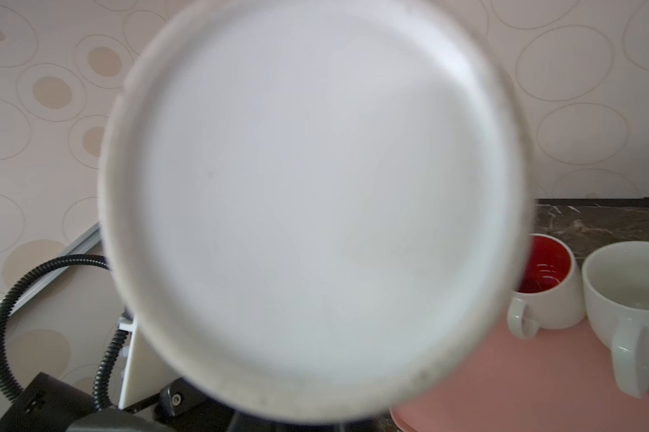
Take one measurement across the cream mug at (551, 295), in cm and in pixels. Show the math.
Actual span ≈ 9.8 cm
Edge pixels: (541, 327), (567, 246)
Span in pixels = sqrt((567 - 541)^2 + (327 - 246)^2) = 85 px
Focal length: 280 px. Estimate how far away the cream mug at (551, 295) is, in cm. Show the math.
Distance from the camera = focal length * actual span / span in pixels = 280 * 9.8 / 85 = 32.3 cm
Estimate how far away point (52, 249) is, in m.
0.544
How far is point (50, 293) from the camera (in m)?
0.541
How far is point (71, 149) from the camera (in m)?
0.560
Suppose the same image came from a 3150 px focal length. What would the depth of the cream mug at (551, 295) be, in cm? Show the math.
Distance from the camera = focal length * actual span / span in pixels = 3150 * 9.8 / 85 = 363.2 cm
